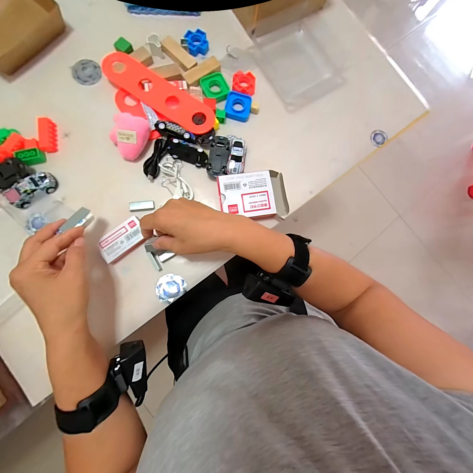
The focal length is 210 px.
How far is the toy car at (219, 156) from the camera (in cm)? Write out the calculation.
Edge pixels: (221, 136), (215, 177)
Actual span ≈ 6.8 cm
Span in the image = √((221 - 215)² + (177 - 136)²) = 41 px
Distance from the camera = focal length × actual span / span in the image = 210 × 6.8 / 41 = 34.8 cm
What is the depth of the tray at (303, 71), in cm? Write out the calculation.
Edge pixels: (274, 31), (318, 99)
Actual span ≈ 14.6 cm
Span in the image = √((318 - 274)² + (99 - 31)²) = 81 px
Distance from the camera = focal length × actual span / span in the image = 210 × 14.6 / 81 = 37.9 cm
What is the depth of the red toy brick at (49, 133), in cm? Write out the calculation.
Edge pixels: (47, 117), (48, 153)
Actual span ≈ 5.4 cm
Span in the image = √((48 - 47)² + (153 - 117)²) = 36 px
Distance from the camera = focal length × actual span / span in the image = 210 × 5.4 / 36 = 31.5 cm
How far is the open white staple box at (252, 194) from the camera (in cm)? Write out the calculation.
Edge pixels: (218, 195), (286, 195)
Actual span ≈ 10.8 cm
Span in the image = 286 - 218 = 68 px
Distance from the camera = focal length × actual span / span in the image = 210 × 10.8 / 68 = 33.4 cm
